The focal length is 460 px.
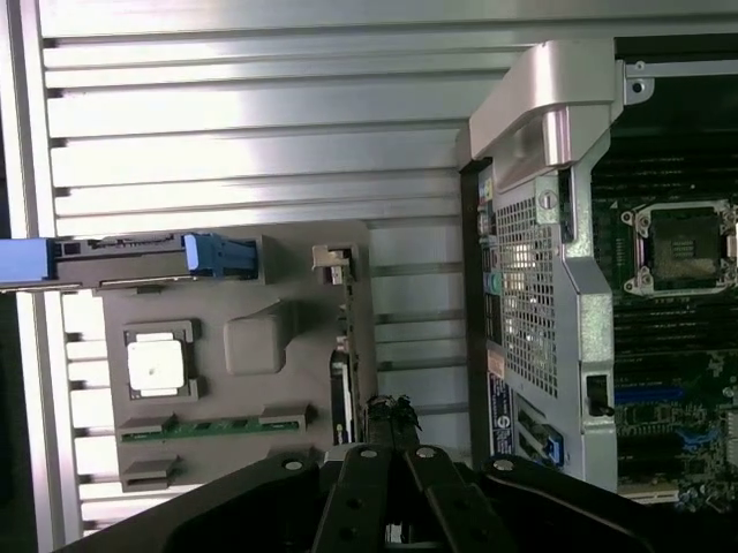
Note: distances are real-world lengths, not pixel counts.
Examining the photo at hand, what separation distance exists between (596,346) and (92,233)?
14.86 inches

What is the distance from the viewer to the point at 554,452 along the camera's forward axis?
9.43 inches

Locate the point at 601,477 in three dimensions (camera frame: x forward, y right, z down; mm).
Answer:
(214, 111, 93)

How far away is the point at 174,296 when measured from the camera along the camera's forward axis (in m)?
0.365

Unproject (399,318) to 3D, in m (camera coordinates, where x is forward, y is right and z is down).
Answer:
(0.381, 0.026, 0.031)

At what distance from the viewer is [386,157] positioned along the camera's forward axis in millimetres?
374

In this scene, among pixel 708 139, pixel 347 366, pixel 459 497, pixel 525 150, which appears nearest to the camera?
pixel 459 497

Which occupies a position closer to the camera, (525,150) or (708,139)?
(525,150)

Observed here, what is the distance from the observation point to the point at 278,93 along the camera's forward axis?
36.9 centimetres

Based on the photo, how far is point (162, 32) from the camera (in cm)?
36.6

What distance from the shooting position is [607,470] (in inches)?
8.45

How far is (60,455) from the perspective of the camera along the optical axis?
1.232 ft

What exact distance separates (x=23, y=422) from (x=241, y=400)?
18.9 centimetres

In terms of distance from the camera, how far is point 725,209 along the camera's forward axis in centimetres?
36.1

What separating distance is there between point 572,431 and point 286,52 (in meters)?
0.342

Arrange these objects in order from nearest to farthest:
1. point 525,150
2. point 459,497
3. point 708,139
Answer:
point 459,497 < point 525,150 < point 708,139

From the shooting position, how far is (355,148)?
1.223 ft

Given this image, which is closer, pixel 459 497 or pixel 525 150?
pixel 459 497

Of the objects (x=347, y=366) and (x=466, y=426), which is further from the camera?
(x=466, y=426)

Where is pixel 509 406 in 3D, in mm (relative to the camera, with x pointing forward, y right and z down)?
(368, 115, 101)

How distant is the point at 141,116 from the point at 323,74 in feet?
0.502

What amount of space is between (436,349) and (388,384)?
5.0cm

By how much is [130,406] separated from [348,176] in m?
0.257
